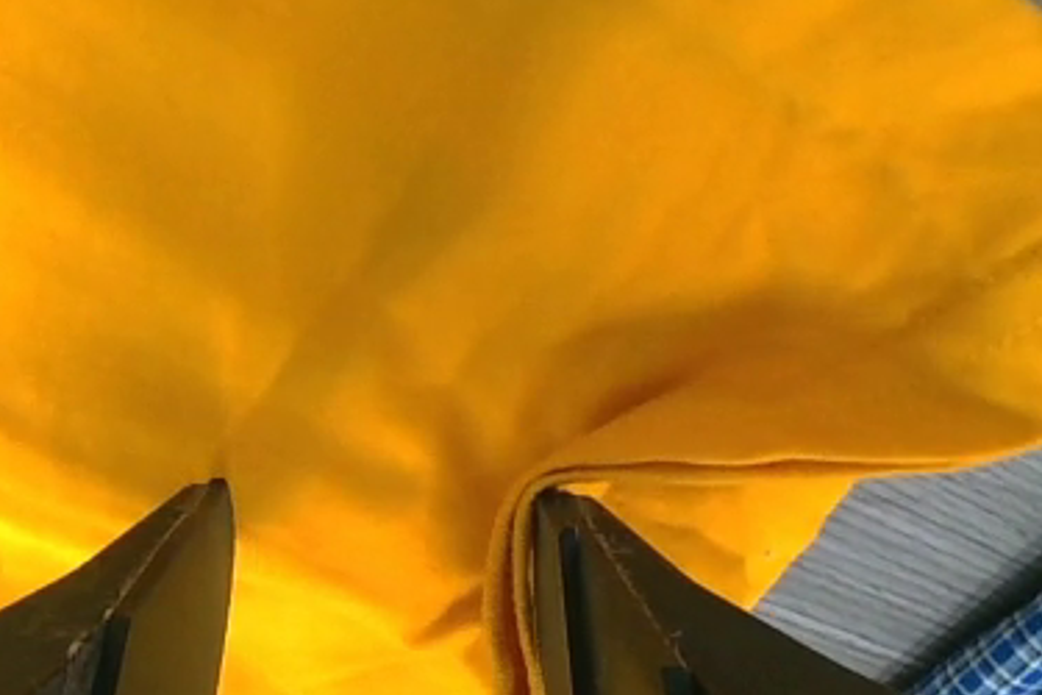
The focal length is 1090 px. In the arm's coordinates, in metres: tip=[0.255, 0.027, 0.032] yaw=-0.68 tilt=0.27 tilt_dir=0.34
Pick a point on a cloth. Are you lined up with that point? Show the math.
Cloth: pixel (68, 79)
Where the gripper would land: (375, 450)
Error right in the picture: about -0.035 m
Error up in the picture: about 0.057 m
Picture right, in the arm's axes = (cos(yaw), sin(yaw)) = (cos(-0.68), sin(-0.68)) = (0.778, -0.629)
Picture up, in the arm's axes = (-sin(yaw), cos(yaw)) = (0.629, 0.778)
Move = error right * picture right + error up * picture up = -0.035 * (0.778, -0.629) + 0.057 * (0.629, 0.778) = (0.009, 0.066) m
Goal = tip + move = (0.255, 0.027) + (0.009, 0.066) = (0.264, 0.093) m
Length of the move = sqrt(0.009^2 + 0.066^2) = 0.067 m
Lined up (within 0.02 m)? 0.067 >= 0.02, so no
